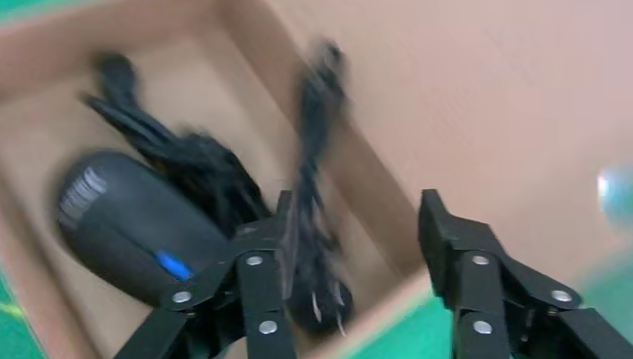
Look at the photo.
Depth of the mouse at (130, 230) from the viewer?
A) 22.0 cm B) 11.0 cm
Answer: A
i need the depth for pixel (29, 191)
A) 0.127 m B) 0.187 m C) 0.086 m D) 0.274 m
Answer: D
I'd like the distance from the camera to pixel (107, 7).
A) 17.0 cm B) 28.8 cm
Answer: B
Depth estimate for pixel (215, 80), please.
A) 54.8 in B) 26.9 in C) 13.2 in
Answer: C
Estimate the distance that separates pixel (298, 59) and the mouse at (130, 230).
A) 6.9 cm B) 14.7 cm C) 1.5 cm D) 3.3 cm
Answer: B
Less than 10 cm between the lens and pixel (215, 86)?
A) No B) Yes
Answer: A
